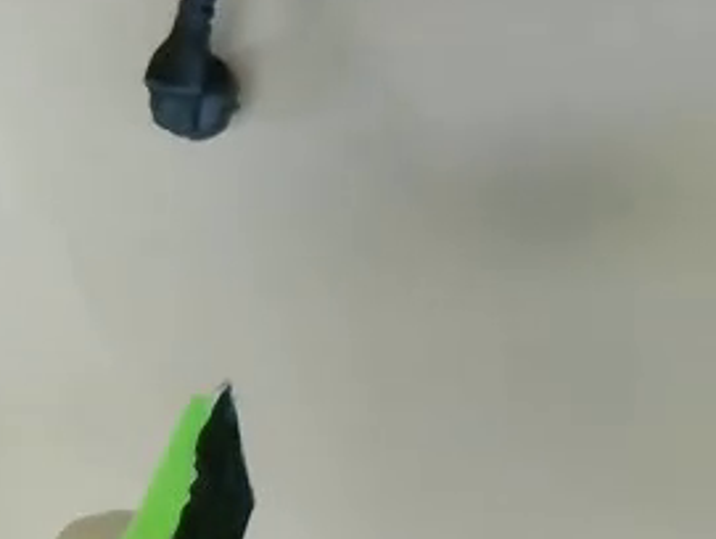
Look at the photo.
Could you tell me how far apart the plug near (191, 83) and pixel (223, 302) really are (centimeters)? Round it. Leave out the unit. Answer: 11
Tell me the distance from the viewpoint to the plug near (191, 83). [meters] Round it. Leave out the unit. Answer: 0.37
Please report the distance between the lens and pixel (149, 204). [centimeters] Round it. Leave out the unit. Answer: 43
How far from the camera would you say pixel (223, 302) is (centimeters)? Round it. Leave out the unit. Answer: 43
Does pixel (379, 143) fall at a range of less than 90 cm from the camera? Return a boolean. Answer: True
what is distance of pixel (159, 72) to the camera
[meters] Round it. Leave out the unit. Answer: 0.37
